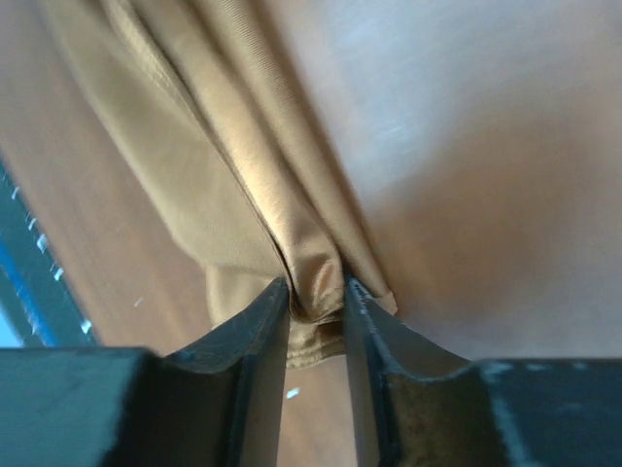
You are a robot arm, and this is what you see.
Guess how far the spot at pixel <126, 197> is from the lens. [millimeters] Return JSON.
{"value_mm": 201}
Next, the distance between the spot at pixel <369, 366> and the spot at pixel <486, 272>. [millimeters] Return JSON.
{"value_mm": 72}
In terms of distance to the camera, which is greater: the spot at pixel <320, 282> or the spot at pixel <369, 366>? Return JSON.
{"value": "spot at pixel <320, 282>"}
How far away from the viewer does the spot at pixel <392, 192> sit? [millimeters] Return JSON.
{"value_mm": 132}
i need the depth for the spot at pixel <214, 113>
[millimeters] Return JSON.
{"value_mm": 140}
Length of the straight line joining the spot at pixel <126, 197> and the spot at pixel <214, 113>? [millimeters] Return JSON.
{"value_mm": 91}
